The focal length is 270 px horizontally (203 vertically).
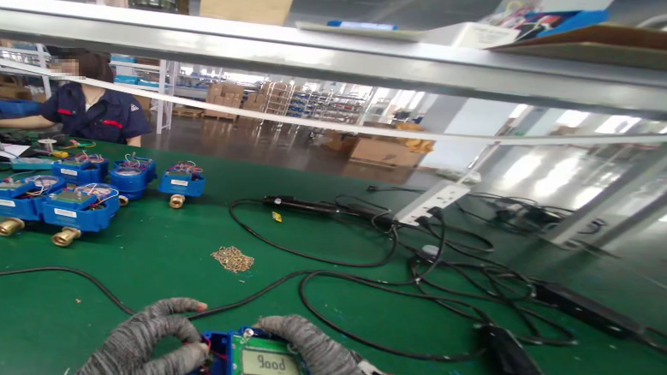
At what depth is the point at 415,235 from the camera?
2.931 ft

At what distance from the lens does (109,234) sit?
41.7cm

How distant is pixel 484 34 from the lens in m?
0.493

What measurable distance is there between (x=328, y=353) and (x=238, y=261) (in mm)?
302

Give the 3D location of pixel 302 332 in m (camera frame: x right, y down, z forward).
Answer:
(-0.024, 0.164, 0.234)

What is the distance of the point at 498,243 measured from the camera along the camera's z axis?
1074 millimetres

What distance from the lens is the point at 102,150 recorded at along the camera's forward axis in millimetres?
1100

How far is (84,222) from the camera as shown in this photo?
0.337 meters

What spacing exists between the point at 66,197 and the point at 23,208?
3.92 inches

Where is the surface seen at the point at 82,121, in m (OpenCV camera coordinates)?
(-1.213, -0.472, 1.005)

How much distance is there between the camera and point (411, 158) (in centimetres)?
767.5

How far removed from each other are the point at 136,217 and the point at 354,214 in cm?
61.0

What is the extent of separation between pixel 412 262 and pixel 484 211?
77.2 cm

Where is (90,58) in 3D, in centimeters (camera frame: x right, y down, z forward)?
(-103.1, -79.4, 90.8)

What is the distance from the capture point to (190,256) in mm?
442

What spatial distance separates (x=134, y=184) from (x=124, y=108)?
91.4cm

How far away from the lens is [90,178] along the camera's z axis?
469mm

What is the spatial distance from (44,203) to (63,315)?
25.3cm
